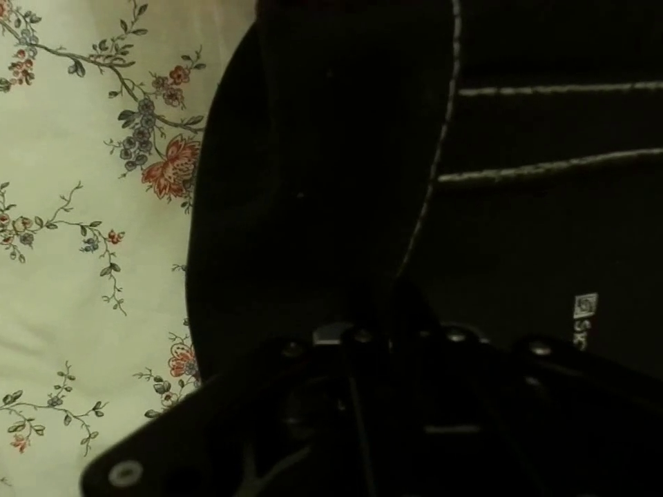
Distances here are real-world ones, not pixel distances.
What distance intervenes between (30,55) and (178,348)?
0.175m

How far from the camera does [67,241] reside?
0.892 ft

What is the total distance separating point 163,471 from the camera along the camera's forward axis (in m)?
0.082

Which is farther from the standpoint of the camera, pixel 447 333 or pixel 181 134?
pixel 181 134

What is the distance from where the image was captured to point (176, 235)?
0.903 feet

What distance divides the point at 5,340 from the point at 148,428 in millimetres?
242

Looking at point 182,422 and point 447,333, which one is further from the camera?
point 447,333

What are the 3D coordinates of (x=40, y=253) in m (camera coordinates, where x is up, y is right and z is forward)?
(-0.003, -0.163, 0.272)

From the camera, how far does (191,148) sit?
10.53 inches

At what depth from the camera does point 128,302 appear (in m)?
0.280

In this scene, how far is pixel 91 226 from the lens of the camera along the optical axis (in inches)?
10.69

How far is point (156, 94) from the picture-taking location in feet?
0.862

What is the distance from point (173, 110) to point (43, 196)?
3.39 inches

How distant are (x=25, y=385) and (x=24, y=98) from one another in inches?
6.41

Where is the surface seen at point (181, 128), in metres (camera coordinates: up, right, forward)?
(0.064, -0.080, 0.266)

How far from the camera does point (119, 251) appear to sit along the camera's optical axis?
0.275 meters
